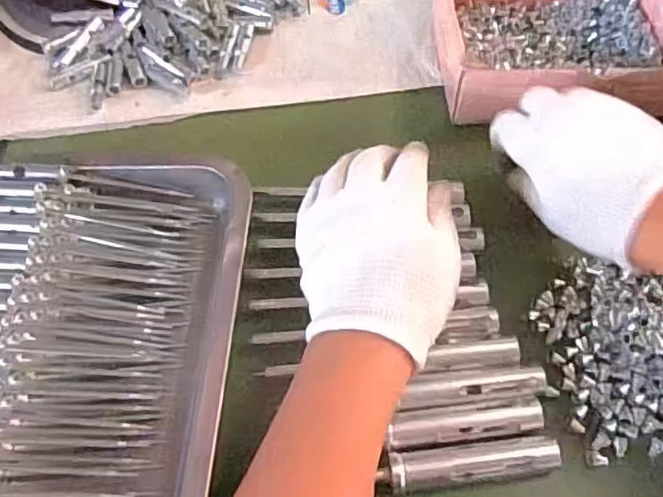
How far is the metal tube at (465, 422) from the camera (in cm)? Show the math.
Edge pixels: (387, 435), (544, 414)
Physical size: about 8.5 cm
Size in the image = sqrt((544 - 387)^2 + (435 - 414)^2) = 158 px
Focal length: about 600 px
Distance from the camera = focal length * physical size / size in the image = 600 * 8.5 / 158 = 32.3 cm
